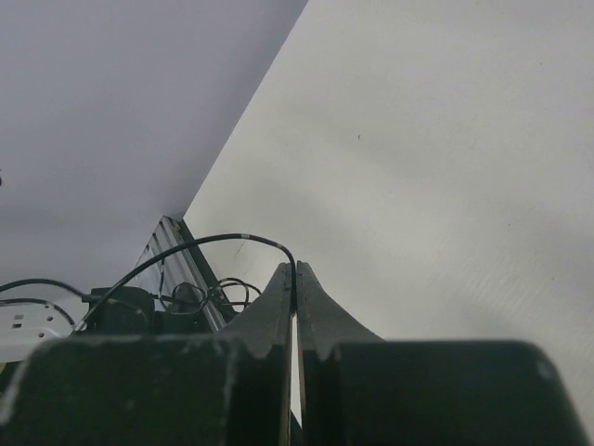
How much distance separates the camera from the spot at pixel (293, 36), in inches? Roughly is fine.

24 inches

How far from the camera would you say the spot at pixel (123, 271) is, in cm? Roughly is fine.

76 centimetres

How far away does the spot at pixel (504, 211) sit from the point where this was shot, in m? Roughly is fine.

0.28 metres

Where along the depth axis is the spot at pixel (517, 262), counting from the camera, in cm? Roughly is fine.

26 centimetres

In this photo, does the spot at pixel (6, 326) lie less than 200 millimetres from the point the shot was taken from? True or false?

false

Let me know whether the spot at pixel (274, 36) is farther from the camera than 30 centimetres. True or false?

true

